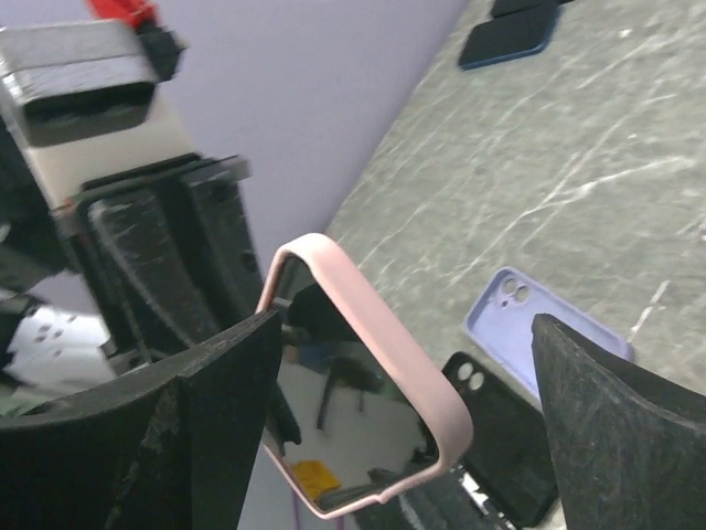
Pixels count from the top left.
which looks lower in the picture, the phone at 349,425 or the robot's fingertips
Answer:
the phone at 349,425
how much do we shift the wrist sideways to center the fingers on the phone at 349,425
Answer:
1.8 cm to the left
